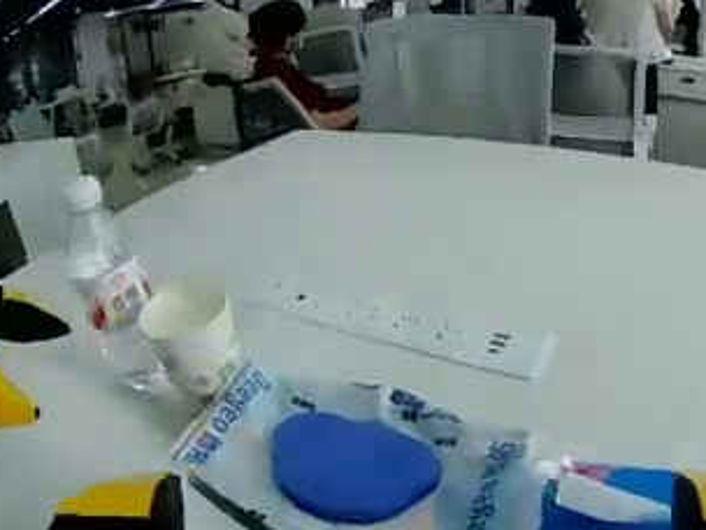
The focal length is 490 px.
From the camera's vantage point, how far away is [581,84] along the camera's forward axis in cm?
171.9

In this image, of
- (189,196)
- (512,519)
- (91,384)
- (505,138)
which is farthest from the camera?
(505,138)

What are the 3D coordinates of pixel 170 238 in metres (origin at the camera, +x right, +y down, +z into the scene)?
(-0.268, -0.038, 0.685)

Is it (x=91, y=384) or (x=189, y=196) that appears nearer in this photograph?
(x=91, y=384)

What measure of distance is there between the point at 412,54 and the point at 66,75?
16.416 feet

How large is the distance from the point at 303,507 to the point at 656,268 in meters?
0.432

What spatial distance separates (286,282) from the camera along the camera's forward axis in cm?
53.2

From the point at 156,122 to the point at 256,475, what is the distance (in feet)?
16.046

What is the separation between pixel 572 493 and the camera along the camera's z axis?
0.209 m

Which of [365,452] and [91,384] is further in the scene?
[91,384]

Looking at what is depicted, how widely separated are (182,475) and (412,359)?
203 millimetres

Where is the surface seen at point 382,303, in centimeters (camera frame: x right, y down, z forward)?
(2.8, 3.7, 47.2)

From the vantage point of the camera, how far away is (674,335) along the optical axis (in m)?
0.362

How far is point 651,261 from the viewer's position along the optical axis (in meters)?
0.472

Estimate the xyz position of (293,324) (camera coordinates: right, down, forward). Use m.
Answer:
(-0.056, 0.056, 0.462)

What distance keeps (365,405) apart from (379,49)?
1.087m

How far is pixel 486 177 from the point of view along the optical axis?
2.474 feet

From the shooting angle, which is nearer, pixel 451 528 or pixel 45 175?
pixel 451 528

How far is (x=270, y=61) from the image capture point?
74.46 inches

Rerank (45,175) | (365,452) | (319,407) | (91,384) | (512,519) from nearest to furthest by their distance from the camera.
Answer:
(512,519) < (365,452) < (319,407) < (91,384) < (45,175)

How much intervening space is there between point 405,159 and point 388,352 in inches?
21.66

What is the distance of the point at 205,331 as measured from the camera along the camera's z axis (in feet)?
1.068

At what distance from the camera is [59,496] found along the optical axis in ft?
0.963
